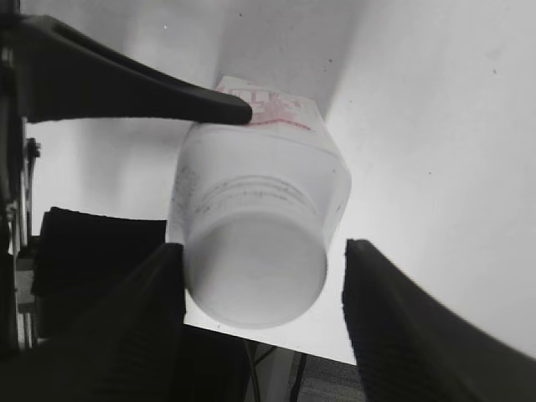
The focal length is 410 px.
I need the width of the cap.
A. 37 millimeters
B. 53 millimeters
A.

